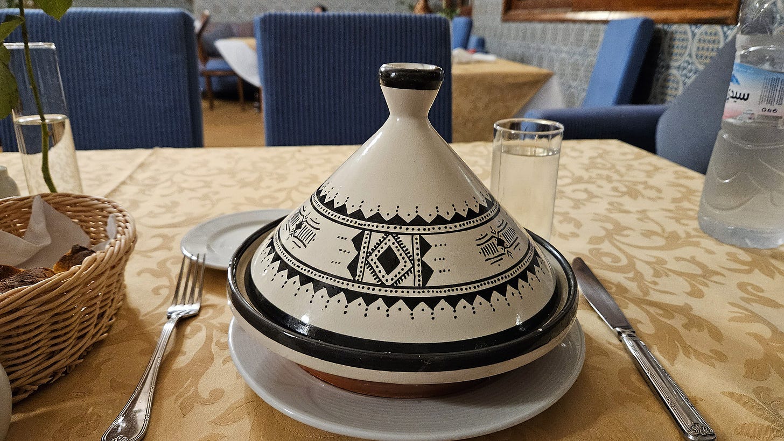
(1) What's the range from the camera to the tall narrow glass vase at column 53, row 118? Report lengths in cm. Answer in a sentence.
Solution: From the lens, the tall narrow glass vase at column 53, row 118 is about 76.0 centimeters away.
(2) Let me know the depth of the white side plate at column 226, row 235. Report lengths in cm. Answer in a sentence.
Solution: From where the picture was taken, the white side plate at column 226, row 235 is about 73.4 centimeters away.
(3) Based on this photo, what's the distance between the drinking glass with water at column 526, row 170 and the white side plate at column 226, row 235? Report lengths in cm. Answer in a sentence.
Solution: As the crow flies, the drinking glass with water at column 526, row 170 to the white side plate at column 226, row 235 is 32.8 centimeters.
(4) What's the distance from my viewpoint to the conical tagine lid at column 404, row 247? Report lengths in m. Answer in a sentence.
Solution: Relative to the camera, the conical tagine lid at column 404, row 247 sits at a depth of 0.455 meters.
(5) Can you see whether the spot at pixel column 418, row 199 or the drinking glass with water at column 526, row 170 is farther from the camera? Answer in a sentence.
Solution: Of the spot at pixel column 418, row 199 and the drinking glass with water at column 526, row 170, the one with the larger depth is the drinking glass with water at column 526, row 170.
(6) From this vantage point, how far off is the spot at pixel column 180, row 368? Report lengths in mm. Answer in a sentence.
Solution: The depth of the spot at pixel column 180, row 368 is 526 millimeters.
